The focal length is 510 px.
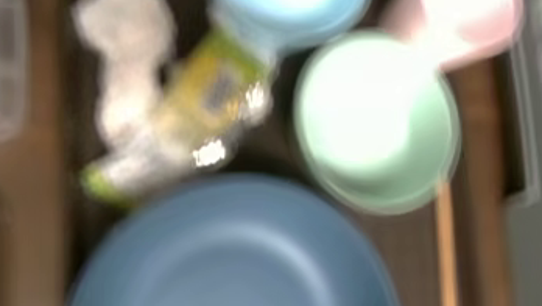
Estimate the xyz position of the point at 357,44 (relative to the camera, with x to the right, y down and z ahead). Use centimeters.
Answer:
(5.9, -7.4, 35.5)

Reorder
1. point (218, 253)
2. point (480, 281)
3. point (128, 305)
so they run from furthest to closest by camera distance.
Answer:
point (480, 281)
point (218, 253)
point (128, 305)

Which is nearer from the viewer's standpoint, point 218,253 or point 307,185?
point 218,253

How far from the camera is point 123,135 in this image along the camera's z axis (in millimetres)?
324

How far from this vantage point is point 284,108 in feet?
1.232

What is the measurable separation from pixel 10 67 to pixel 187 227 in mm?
151

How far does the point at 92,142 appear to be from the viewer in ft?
1.081

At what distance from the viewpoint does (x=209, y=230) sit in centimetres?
33.2

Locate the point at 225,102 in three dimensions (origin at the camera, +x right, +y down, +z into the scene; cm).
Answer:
(-2.8, -3.1, 31.5)

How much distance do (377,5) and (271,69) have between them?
0.429ft

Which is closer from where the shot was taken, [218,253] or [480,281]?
[218,253]

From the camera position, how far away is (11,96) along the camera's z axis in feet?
1.045

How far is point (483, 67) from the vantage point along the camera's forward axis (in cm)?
44.0

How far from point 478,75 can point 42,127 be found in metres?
0.346

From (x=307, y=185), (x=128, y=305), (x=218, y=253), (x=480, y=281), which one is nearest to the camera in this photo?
(x=128, y=305)

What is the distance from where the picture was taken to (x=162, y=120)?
0.323 m

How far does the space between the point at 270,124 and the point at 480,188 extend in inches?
7.28

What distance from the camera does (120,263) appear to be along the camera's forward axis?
0.987 ft

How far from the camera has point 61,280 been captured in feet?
1.005

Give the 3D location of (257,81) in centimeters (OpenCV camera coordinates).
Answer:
(-0.8, -4.3, 31.8)

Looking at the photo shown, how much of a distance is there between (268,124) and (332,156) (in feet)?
0.175

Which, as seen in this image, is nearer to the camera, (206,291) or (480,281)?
(206,291)

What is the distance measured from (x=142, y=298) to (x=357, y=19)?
0.873 ft
